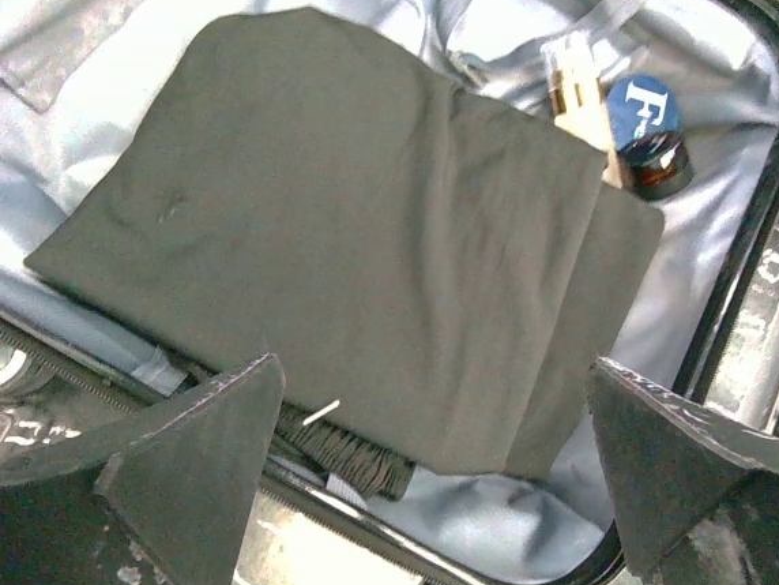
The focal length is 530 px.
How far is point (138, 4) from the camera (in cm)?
31.9
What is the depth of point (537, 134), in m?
0.357
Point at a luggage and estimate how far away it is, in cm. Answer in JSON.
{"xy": [492, 537], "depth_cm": 28.9}
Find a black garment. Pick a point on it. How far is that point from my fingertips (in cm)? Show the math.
Where the fingertips would meet: at (431, 369), depth ≈ 14.9 cm
Black garment: at (316, 203), depth ≈ 31.5 cm
Ahead = object depth - fingertip depth = 31.5 - 14.9 = 16.6 cm
Right of the fingertips ≈ -7.0 cm
Down from the fingertips ≈ -7.7 cm
Straight-line distance = sqrt(ahead^2 + right^2 + down^2) = sqrt(16.6^2 + (-7.0)^2 + (-7.7)^2) = 19.6 cm
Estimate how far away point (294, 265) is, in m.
0.299
